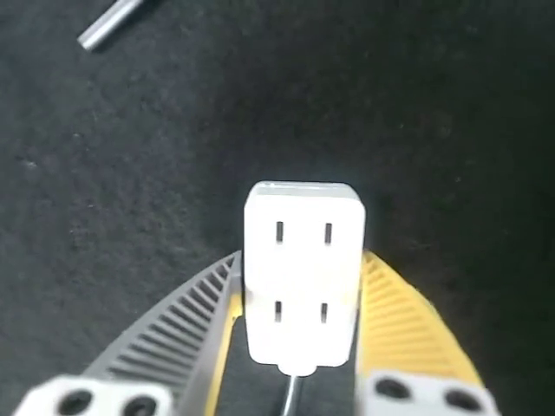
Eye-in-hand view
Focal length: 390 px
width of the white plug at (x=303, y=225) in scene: 1.3 in
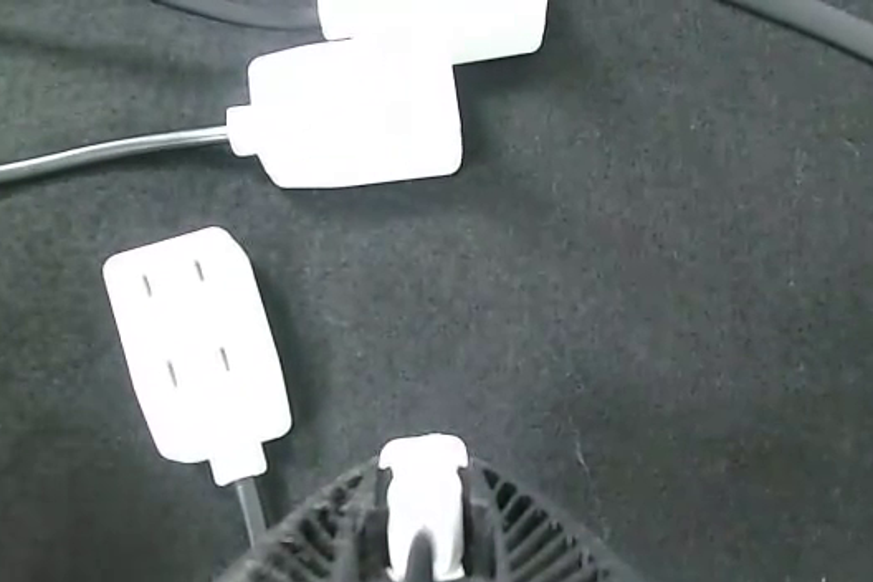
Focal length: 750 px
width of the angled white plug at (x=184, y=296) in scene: 1.2 in
